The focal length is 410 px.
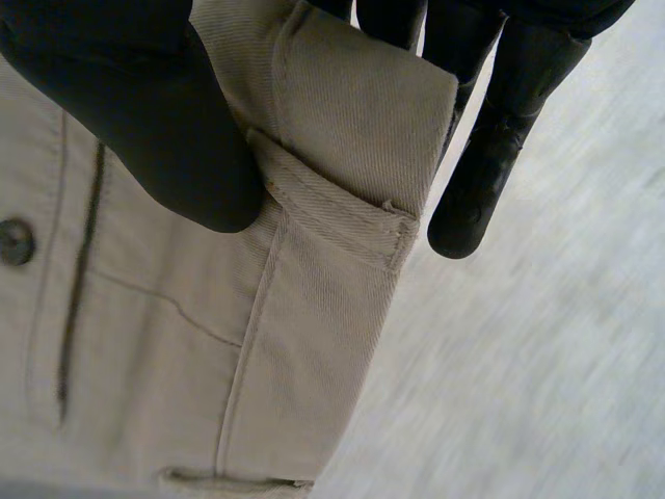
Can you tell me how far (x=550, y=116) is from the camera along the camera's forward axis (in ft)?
2.02

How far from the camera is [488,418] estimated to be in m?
0.48

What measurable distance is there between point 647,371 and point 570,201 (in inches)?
9.36

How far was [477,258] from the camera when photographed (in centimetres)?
54.8

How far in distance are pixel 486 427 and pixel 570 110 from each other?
1.582 ft

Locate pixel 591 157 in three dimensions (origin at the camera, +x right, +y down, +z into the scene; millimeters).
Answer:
(387, -131, 598)

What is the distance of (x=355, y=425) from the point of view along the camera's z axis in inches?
18.89

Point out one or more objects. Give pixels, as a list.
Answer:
- button (14,241)

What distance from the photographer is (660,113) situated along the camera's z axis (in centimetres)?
62.4

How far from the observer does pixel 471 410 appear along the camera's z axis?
48.7cm

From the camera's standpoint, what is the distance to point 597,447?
475 millimetres

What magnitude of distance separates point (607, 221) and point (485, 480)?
15.04 inches

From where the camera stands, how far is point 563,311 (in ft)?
1.73

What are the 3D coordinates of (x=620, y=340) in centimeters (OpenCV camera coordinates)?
(37.1, 12.0, 51.5)

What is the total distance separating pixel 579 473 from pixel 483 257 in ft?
0.89

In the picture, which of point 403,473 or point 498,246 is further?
point 498,246
